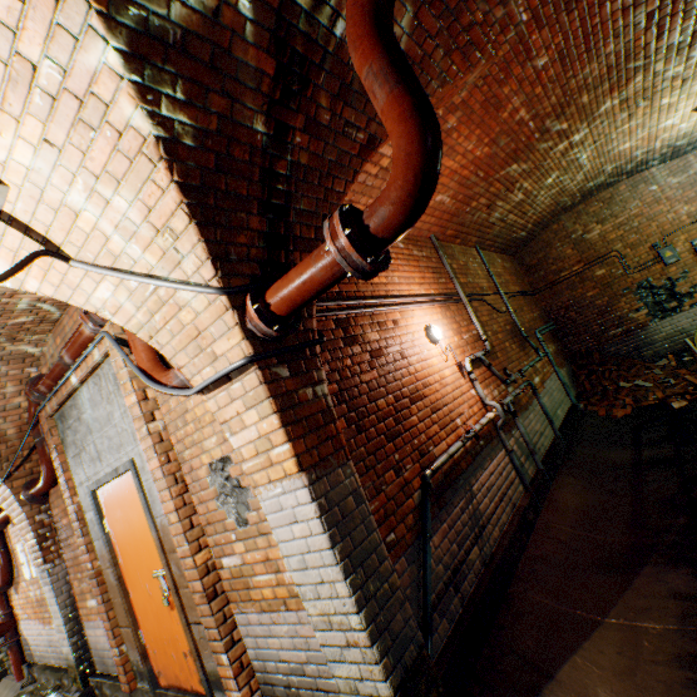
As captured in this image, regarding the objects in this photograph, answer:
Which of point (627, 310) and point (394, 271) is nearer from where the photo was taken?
point (394, 271)

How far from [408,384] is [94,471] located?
354cm

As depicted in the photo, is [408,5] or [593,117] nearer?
[408,5]

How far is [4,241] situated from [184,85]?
1.54 m

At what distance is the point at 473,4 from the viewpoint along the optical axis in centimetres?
287

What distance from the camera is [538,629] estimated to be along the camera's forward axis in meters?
3.17

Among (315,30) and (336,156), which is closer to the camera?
(315,30)

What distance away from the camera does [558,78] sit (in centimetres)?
429

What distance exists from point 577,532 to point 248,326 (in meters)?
4.26

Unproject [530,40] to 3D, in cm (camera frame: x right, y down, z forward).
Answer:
(161, -272, 354)

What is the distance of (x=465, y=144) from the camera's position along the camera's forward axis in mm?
4689

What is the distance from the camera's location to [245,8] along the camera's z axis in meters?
1.91

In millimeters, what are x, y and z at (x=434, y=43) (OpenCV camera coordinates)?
(631, -2254, 2945)

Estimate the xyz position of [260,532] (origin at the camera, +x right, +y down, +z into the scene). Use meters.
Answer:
(-0.66, 1.36, 2.97)

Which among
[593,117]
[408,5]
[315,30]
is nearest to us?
[315,30]

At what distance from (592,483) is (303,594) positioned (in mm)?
4638

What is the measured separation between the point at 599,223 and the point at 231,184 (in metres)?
10.4

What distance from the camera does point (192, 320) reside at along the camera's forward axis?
8.05 ft

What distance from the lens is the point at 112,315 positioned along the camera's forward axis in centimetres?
269

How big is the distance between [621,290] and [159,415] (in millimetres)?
10528

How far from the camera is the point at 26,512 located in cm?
540

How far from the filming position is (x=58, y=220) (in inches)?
88.4

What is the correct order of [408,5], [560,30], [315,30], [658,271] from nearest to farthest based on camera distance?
[315,30], [408,5], [560,30], [658,271]
